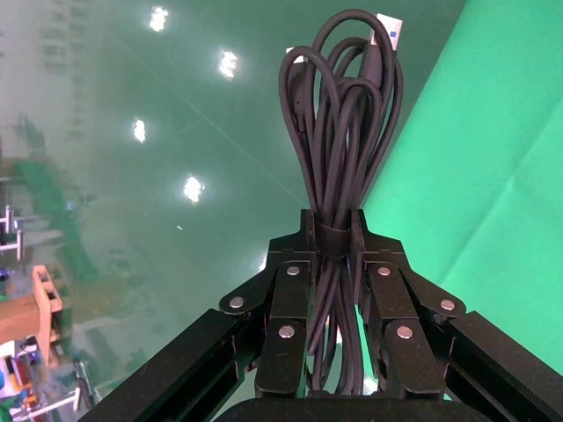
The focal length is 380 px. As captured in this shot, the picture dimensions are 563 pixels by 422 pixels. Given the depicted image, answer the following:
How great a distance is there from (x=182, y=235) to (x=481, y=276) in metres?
0.536

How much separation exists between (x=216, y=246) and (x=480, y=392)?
0.587 metres

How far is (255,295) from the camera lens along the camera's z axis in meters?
0.114

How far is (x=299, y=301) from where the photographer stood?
106mm

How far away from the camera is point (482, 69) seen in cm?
31.9

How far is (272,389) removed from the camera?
78mm

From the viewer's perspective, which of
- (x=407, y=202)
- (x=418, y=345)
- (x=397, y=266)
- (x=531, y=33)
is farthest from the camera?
(x=407, y=202)

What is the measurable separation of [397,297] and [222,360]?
0.050 m

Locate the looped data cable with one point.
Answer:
(342, 114)

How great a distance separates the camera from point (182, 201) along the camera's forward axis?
0.708m

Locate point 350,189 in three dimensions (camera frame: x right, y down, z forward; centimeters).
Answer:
(2.8, -0.9, 15.1)

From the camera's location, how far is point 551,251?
0.304 metres

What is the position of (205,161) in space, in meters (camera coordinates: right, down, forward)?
(-0.122, -0.081, 0.636)

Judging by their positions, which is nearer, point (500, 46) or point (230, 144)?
point (500, 46)

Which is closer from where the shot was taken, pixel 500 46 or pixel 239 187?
pixel 500 46

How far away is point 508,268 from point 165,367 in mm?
337

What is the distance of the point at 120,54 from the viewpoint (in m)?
0.786

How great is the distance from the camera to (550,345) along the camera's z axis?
31.5cm
